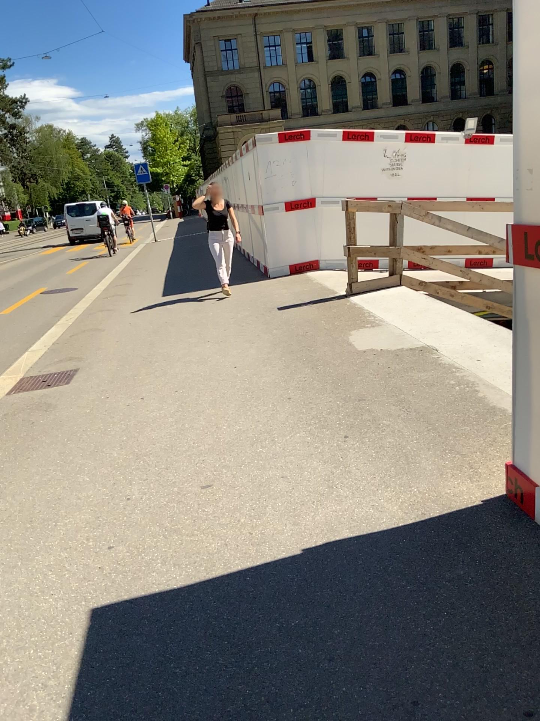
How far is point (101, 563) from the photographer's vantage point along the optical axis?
2416 mm

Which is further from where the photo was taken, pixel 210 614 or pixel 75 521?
pixel 75 521

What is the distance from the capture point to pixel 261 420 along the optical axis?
3654mm

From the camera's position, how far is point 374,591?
6.72 feet

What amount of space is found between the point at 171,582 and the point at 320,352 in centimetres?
283

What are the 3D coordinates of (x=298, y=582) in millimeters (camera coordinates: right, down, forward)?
(97, 802, 2143)

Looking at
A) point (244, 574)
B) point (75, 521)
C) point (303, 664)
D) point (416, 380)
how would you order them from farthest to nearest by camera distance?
point (416, 380)
point (75, 521)
point (244, 574)
point (303, 664)

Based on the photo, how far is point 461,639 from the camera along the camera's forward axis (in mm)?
1792

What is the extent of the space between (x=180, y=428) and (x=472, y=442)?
5.61 feet

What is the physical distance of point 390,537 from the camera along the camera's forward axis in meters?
2.33

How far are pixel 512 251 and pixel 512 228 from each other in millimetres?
81

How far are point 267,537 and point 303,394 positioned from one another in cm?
163

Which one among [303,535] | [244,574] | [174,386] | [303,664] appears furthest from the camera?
[174,386]

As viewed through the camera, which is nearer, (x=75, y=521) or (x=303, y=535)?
(x=303, y=535)

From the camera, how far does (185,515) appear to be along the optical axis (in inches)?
106

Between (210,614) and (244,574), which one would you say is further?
(244,574)

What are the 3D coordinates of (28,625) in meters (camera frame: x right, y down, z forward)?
(-0.86, 0.94, 2.12)

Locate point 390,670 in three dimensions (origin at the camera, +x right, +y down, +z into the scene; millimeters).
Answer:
(341, 887, 1706)

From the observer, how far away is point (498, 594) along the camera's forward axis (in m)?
1.96

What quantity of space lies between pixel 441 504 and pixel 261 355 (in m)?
2.62

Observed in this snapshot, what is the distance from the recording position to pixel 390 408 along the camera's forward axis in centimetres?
355

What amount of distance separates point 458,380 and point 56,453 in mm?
2533

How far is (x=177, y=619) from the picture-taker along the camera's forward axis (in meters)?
2.04
